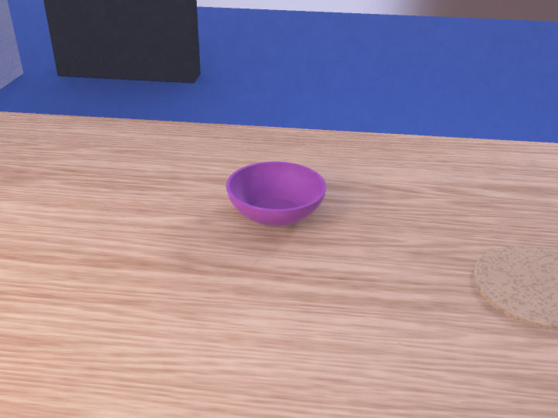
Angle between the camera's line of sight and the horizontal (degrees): 32
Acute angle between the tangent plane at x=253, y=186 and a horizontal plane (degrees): 50
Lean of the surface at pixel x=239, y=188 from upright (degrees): 33
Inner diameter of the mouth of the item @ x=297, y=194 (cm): 8.8
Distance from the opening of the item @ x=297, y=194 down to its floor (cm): 2.9
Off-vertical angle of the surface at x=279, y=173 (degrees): 26
